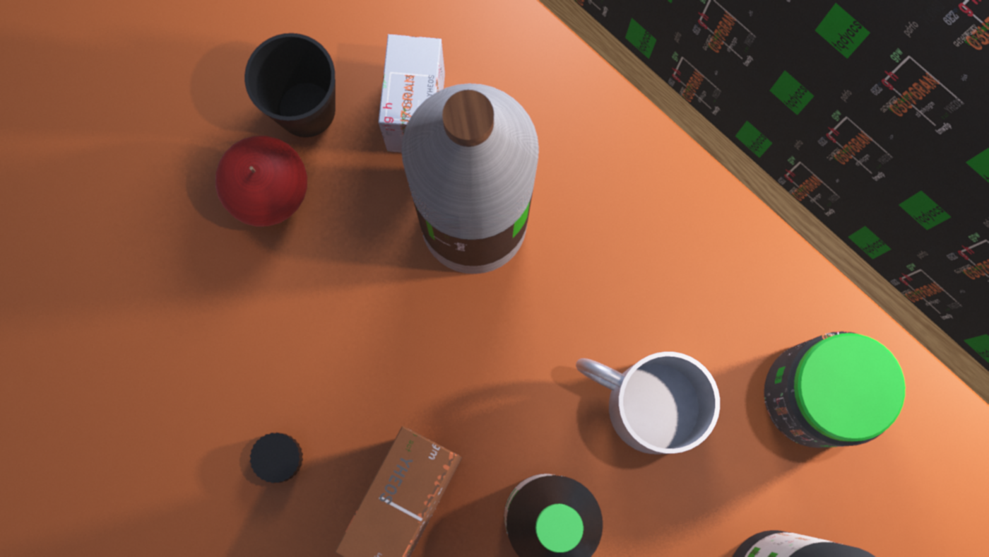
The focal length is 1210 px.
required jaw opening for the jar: 11.4 centimeters
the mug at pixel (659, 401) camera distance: 98.2 centimeters
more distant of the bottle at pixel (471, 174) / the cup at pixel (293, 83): the cup
